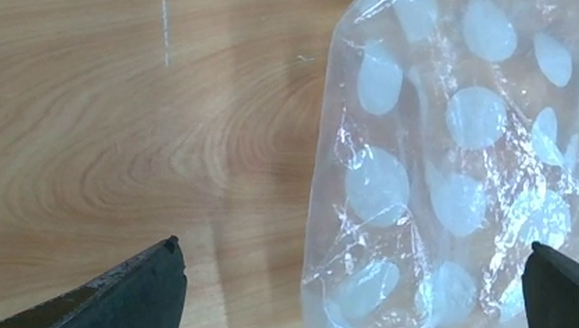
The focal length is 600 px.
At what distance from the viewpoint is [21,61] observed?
19.6 cm

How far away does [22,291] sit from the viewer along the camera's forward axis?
0.20m

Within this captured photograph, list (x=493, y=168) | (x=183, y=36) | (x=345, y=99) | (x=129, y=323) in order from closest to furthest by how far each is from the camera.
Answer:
(x=129, y=323) < (x=183, y=36) < (x=345, y=99) < (x=493, y=168)

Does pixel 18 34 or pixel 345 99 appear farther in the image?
pixel 345 99

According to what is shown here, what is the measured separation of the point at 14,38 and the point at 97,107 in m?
0.03

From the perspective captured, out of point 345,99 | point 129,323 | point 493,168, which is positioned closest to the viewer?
point 129,323

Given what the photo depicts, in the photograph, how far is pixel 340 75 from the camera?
0.24 m

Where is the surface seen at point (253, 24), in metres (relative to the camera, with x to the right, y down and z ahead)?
(-0.013, -0.052, 0.230)

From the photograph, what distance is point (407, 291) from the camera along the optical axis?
25.2 cm

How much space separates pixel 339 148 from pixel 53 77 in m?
0.10

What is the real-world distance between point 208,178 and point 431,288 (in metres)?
0.11

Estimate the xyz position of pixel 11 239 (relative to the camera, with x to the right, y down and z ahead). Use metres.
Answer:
(-0.086, 0.024, 0.196)

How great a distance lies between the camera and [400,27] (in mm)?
251

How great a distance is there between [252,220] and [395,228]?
0.199ft

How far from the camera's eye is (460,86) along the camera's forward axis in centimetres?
26.5

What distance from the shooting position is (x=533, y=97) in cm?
28.6

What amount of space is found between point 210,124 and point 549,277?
0.14 m

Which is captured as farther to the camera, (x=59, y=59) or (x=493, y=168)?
(x=493, y=168)

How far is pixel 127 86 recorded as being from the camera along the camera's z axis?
0.21m

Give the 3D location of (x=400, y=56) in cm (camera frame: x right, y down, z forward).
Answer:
(4.7, -4.5, 25.1)

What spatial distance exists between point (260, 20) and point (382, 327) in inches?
5.23

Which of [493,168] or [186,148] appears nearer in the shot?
[186,148]

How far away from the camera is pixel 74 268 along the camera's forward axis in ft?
0.67
